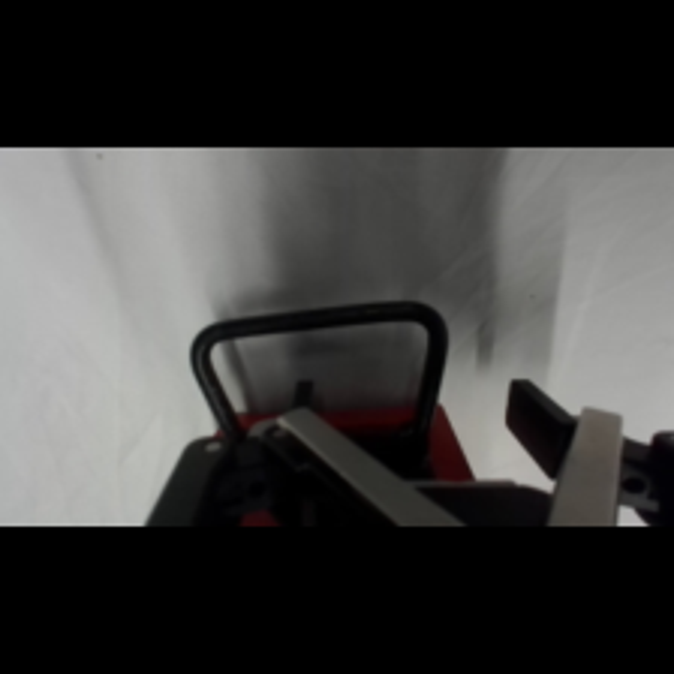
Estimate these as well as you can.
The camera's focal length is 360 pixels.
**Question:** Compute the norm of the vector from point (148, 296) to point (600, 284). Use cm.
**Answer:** 22 cm

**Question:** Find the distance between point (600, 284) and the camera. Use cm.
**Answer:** 18 cm

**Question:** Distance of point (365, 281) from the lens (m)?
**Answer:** 0.18 m

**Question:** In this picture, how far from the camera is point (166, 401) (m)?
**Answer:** 0.20 m

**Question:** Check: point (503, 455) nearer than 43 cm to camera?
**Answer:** yep

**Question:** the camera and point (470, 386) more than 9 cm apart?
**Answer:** yep

